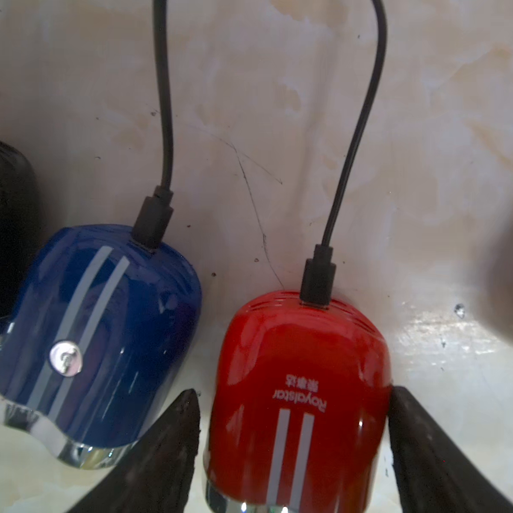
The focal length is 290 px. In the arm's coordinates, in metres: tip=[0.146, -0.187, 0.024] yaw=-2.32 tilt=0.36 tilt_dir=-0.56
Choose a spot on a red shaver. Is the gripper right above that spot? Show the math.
Red shaver: pixel (297, 400)
Spot straight below the gripper: (288, 409)
Gap right in the picture ≈ 0.004 m
Gap up in the picture ≈ 0.012 m
Picture right, in the arm's axes = (cos(yaw), sin(yaw)) = (cos(-2.32), sin(-2.32)) = (-0.681, -0.732)
Picture up, in the arm's axes = (-sin(yaw), cos(yaw)) = (0.732, -0.681)
Move = gap right × picture right + gap up × picture up = 0.004 × (-0.681, -0.732) + 0.012 × (0.732, -0.681) = (0.006, -0.011) m
Target = tip + move = (0.146, -0.187) + (0.006, -0.011) = (0.152, -0.198) m
Distance to move = √(0.006² + (-0.011)²) = 0.013 m
Lined up (within 0.02 m)? 0.013 < 0.02, so yes
